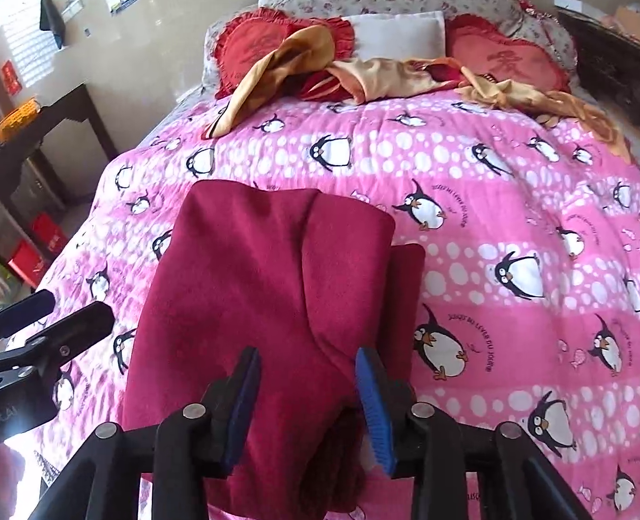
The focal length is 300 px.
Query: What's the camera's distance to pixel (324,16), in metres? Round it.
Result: ~0.72 m
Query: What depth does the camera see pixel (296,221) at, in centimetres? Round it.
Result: ~23 cm
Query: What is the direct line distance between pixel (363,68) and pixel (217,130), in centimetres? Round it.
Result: ~24 cm
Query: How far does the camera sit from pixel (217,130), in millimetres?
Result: ~405 mm
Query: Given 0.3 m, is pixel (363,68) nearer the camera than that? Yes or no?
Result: No
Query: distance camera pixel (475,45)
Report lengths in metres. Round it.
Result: ~0.64 m
